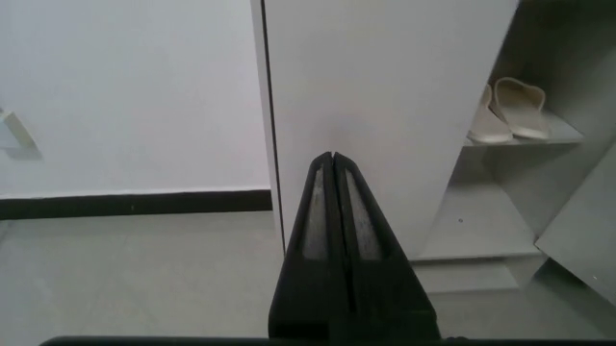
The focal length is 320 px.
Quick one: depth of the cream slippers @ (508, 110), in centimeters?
It's about 49.0 cm away.
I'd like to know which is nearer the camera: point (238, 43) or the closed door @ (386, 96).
the closed door @ (386, 96)
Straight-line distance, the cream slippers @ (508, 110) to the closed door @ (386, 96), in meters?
Straight line: 0.286 m.
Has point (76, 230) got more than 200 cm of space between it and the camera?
No.
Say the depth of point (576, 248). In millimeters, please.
Around 486 mm.
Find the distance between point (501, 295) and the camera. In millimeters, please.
It's roughly 635 mm from the lens.
